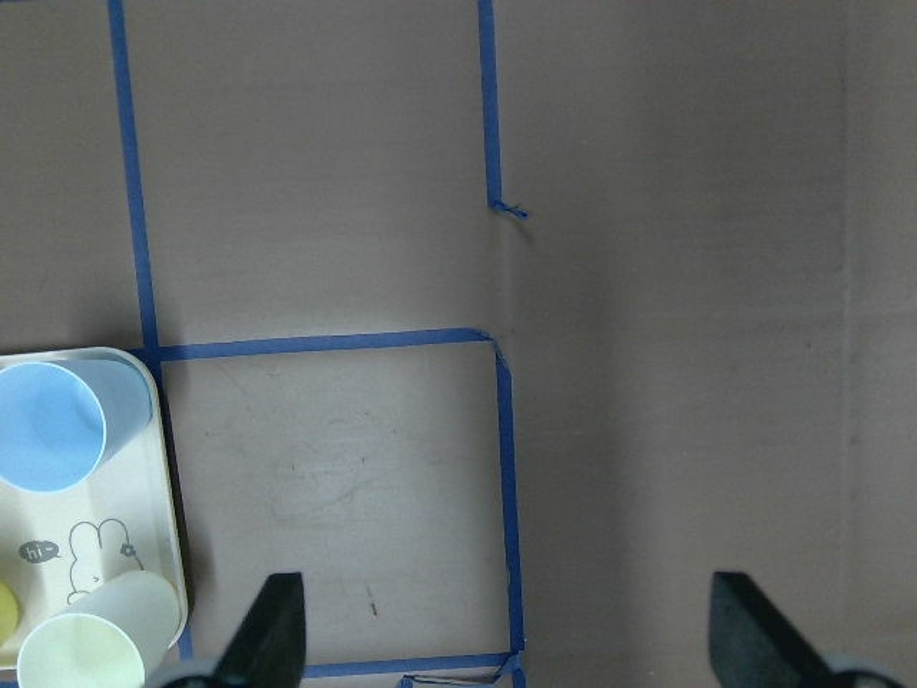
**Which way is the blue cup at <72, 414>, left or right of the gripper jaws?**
left

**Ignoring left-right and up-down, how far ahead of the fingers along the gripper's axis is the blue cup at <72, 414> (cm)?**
around 29.1 centimetres

